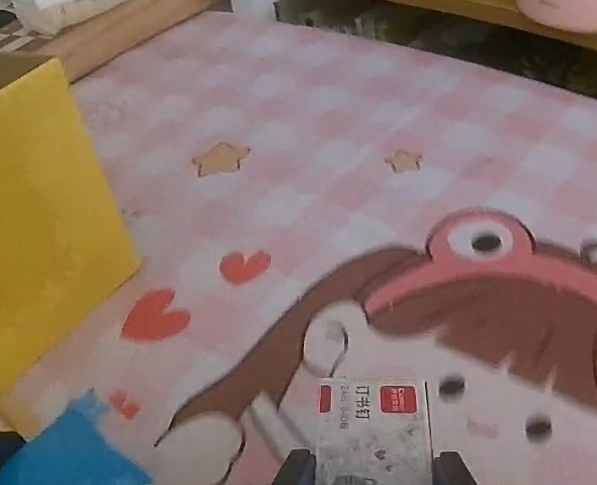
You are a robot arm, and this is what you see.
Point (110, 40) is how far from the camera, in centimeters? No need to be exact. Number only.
54
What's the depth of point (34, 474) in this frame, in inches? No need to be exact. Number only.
7
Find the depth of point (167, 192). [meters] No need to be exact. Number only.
0.36
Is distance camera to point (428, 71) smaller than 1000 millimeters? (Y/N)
Y
